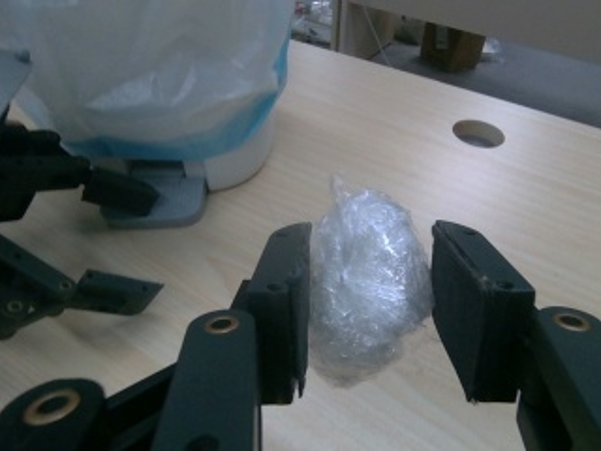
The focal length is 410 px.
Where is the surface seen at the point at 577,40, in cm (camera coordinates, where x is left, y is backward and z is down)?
(-88.2, -122.1, -59.0)

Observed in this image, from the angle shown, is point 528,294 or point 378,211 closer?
point 528,294

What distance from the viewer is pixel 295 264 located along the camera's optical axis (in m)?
0.08

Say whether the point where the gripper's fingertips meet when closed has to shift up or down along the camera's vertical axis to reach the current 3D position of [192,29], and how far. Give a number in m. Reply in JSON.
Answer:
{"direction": "up", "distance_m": 0.109}

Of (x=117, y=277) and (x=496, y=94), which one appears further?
(x=496, y=94)

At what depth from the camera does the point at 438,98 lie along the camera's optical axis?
0.42 meters

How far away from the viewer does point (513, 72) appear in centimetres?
185.1

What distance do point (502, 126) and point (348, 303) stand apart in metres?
0.37

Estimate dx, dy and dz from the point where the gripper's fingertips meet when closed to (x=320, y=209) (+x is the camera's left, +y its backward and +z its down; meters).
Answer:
(0.003, -0.195, -0.018)

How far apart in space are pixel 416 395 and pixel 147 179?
0.23m

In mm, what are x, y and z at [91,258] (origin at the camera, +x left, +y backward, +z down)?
(134, -275, 21)

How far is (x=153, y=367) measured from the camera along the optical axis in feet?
0.73

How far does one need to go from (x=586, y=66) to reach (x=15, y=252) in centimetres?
244.8

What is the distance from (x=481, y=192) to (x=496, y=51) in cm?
205.0

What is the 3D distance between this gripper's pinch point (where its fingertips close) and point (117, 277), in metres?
0.15

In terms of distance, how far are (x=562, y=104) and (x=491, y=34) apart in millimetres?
565

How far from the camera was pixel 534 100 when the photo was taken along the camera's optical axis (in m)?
1.67

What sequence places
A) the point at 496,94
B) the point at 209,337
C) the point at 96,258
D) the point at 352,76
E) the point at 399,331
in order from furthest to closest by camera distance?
the point at 496,94
the point at 352,76
the point at 96,258
the point at 399,331
the point at 209,337

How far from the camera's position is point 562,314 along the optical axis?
0.214ft

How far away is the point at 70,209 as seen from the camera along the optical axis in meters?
0.30

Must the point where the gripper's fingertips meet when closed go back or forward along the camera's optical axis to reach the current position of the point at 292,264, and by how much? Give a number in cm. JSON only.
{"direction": "back", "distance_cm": 3.0}

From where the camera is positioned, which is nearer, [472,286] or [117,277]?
[472,286]

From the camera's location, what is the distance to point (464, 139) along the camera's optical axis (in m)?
0.38

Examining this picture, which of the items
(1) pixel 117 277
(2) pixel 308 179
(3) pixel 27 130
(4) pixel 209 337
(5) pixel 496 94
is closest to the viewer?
(4) pixel 209 337

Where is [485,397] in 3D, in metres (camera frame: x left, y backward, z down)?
(-0.036, -0.076, 0.033)

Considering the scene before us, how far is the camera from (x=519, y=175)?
0.34 metres

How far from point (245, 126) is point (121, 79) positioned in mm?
82
